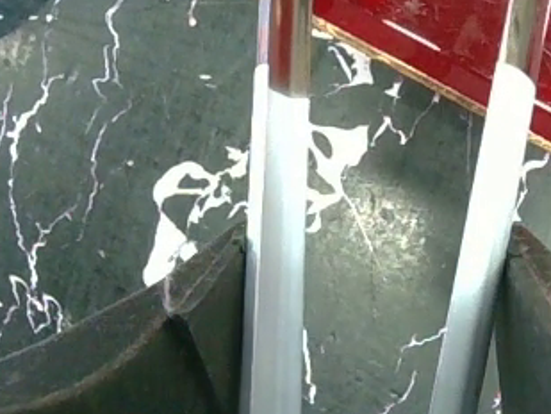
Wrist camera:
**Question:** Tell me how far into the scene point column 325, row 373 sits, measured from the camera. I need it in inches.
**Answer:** Depth: 10.5 inches.

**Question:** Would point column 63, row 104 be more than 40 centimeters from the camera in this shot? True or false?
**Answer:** False.

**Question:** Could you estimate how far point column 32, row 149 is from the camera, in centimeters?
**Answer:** That's 27.4 centimeters.

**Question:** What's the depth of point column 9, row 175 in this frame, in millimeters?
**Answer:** Close to 279 millimeters.

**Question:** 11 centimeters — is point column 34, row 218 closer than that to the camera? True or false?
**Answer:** False.

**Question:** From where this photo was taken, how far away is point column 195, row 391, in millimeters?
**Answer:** Around 101 millimeters.

